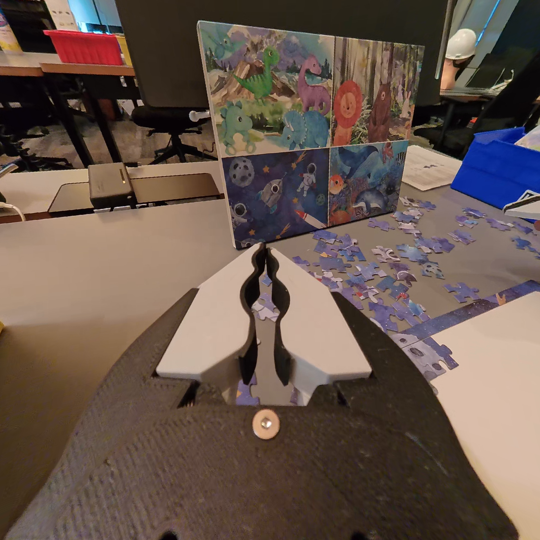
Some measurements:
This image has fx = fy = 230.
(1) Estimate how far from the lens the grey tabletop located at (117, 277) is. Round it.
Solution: ~0.26 m.
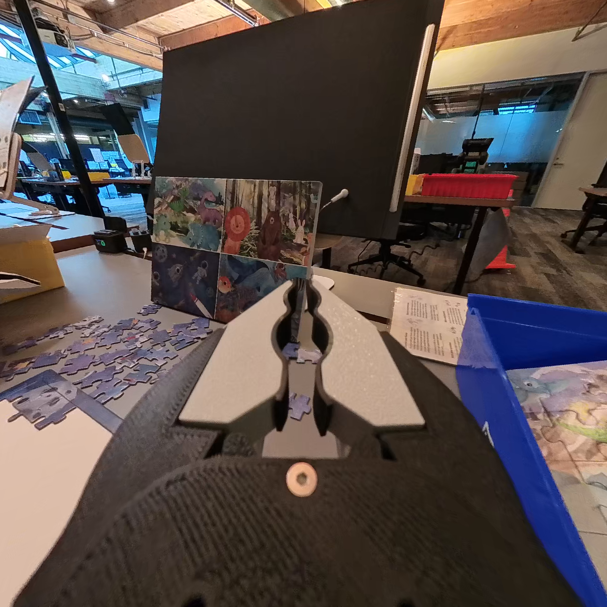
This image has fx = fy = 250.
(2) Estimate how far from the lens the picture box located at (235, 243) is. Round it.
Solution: ~0.39 m.
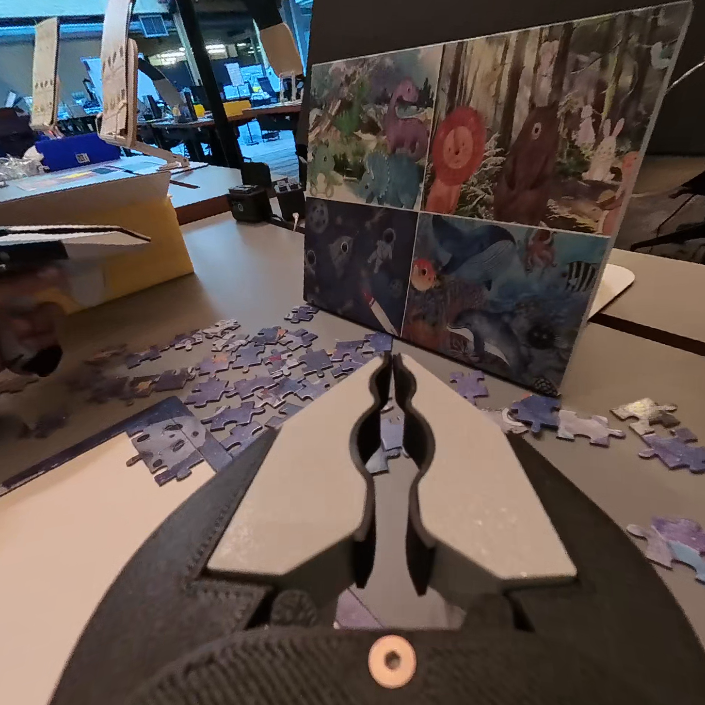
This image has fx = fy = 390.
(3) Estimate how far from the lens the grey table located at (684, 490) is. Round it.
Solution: ~0.19 m.
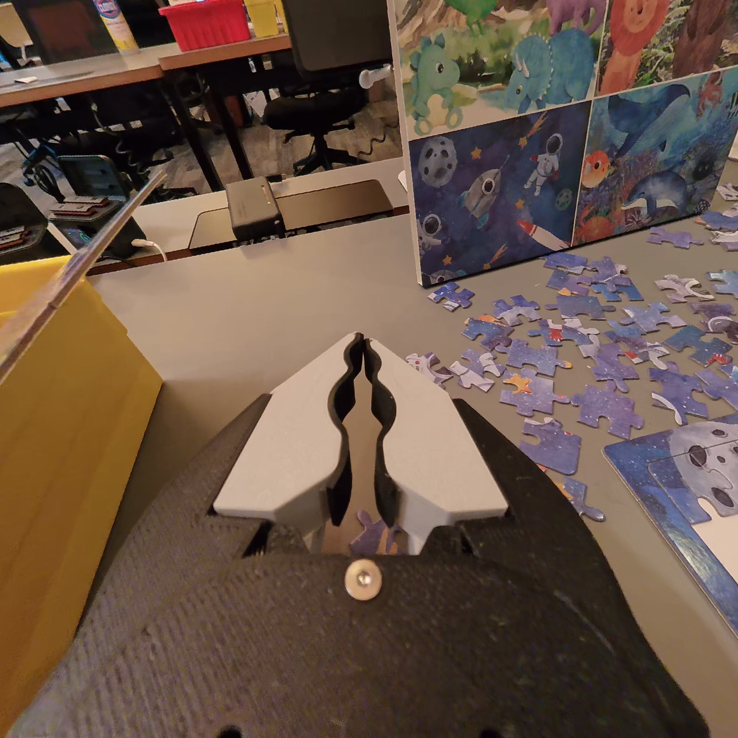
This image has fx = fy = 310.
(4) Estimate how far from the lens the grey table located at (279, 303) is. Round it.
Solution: ~0.29 m.
